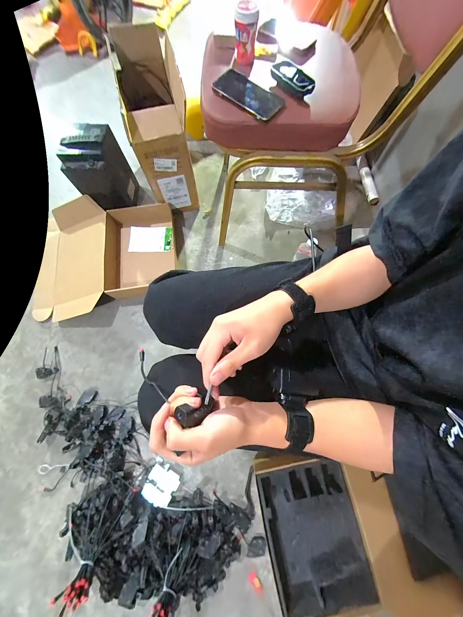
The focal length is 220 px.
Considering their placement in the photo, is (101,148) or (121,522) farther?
(101,148)

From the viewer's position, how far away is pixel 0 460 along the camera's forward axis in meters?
0.723

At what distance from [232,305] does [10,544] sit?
107.0 centimetres

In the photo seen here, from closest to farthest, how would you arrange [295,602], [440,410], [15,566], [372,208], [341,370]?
[440,410] → [341,370] → [295,602] → [15,566] → [372,208]

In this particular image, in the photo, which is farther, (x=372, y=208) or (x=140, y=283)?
(x=372, y=208)

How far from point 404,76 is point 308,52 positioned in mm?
373

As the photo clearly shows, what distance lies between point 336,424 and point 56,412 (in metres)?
0.855

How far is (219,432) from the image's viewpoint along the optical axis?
218 millimetres

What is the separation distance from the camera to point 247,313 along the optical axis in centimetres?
26.5

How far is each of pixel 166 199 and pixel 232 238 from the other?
1.028 ft

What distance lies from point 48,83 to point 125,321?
177.4cm

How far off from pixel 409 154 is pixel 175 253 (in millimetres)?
922

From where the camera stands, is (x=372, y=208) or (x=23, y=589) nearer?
(x=23, y=589)

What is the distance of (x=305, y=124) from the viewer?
0.499 meters

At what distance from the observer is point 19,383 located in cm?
78.1

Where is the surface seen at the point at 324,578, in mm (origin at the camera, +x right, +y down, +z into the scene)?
(258, 753, 602)

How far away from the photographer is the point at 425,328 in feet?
0.789

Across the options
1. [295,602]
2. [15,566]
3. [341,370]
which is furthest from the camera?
[15,566]

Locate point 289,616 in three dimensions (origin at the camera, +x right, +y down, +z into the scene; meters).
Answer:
(0.153, 0.818, 0.572)

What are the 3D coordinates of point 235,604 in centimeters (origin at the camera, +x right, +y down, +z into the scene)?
(1.2, 87.6, 63.9)

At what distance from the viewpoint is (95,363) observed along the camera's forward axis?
814 millimetres

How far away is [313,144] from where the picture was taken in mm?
547

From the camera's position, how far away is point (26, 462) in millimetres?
727
